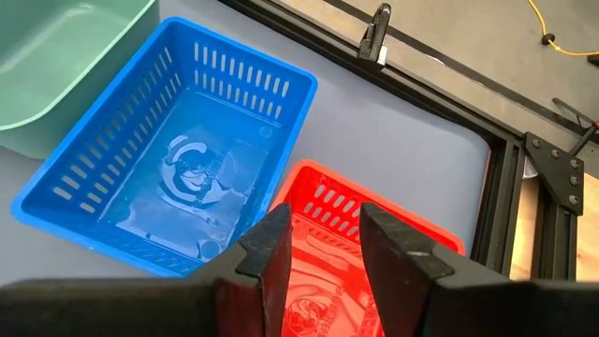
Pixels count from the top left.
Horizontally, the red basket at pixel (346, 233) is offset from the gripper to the right.
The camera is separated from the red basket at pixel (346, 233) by 21.9cm.
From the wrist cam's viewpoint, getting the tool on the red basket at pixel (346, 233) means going down.
